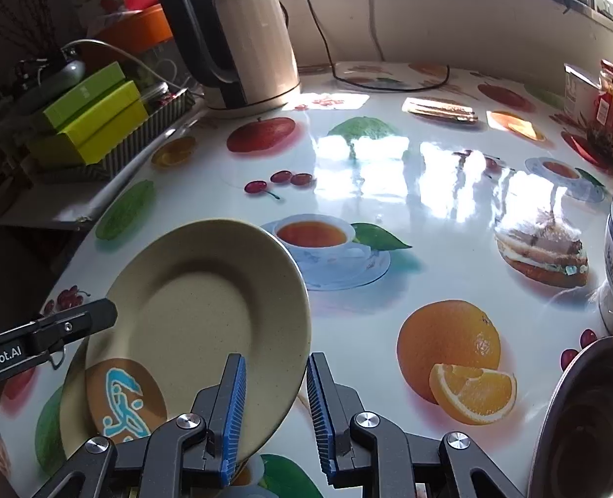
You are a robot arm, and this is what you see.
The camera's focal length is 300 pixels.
Comparing point (94, 166) and point (300, 491), the smaller distance from the camera belongs to point (300, 491).
From where the picture was taken, point (291, 204) is about 24.4 cm away.
The scene depth at point (258, 377) is 11.8 cm.
From where the picture was taken, point (78, 261) is about 25.9 cm away.
distance from point (291, 204) to point (258, 377) is roughly 15.5 cm
The estimated depth of point (505, 288) from the camera is 16.7 cm.
Relative to the camera, point (180, 313) sits at a depth of 15.6 cm.
